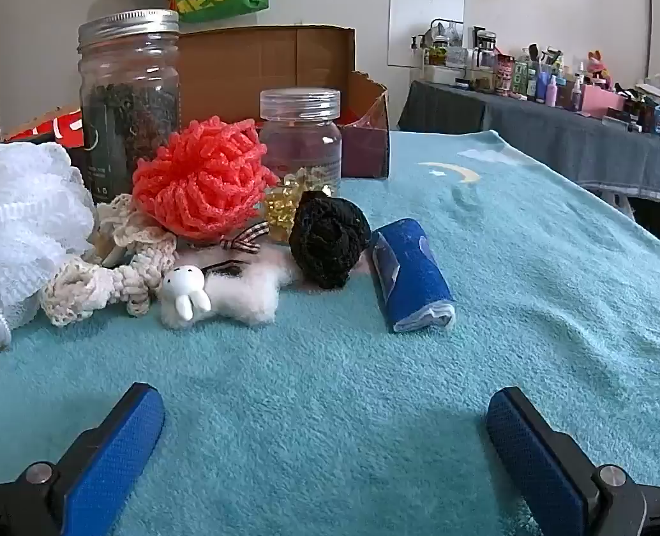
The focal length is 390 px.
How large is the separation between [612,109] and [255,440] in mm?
1619

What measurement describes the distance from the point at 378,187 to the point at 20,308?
0.812 feet

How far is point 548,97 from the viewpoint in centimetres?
119.3

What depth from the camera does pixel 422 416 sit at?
0.11 meters

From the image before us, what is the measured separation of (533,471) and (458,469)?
0.89 inches

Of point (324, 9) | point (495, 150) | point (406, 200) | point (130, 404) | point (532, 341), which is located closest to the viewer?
point (130, 404)

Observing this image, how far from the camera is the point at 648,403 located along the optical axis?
0.10 meters

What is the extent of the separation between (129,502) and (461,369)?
110 mm

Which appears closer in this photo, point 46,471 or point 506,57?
point 46,471

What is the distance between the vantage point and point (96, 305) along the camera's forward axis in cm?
13.0

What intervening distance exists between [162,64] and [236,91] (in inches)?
14.04

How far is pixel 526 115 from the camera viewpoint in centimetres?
79.5

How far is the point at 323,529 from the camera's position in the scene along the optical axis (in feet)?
0.25

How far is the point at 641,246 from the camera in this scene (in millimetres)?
222

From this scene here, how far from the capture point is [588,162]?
2.788ft

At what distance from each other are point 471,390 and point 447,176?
0.834ft

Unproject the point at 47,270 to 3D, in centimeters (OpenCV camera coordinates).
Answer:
(-11.0, 0.0, 12.5)

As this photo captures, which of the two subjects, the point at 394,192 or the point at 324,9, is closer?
the point at 394,192

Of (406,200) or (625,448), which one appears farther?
(406,200)

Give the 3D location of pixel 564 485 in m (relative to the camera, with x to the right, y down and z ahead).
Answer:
(0.048, 0.044, 0.061)

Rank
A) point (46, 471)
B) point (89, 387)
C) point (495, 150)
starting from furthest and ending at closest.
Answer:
point (495, 150)
point (89, 387)
point (46, 471)

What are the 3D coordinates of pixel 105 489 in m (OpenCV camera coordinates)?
(-0.050, 0.049, 0.067)

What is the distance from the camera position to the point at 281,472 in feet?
0.30
